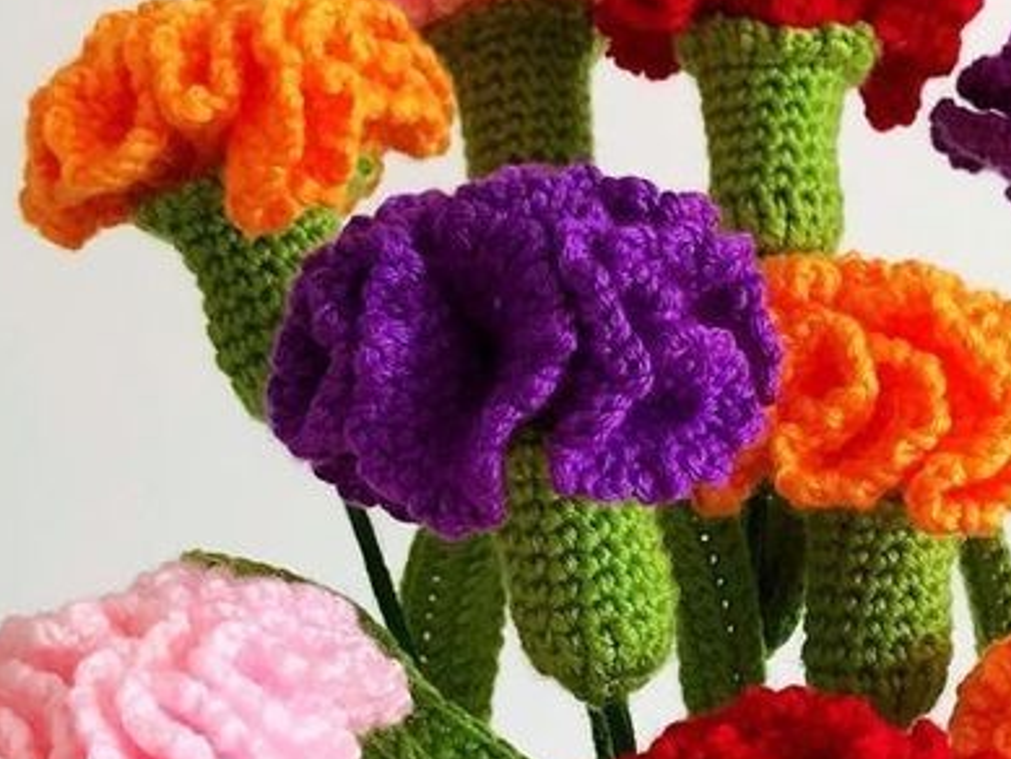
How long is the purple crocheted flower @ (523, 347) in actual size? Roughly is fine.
71 millimetres

